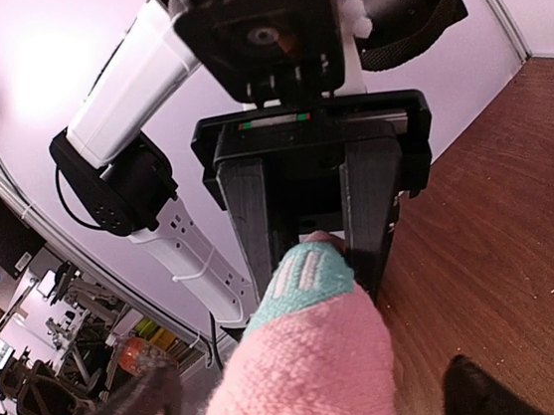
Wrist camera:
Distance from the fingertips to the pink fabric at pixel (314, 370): 1.8 in.
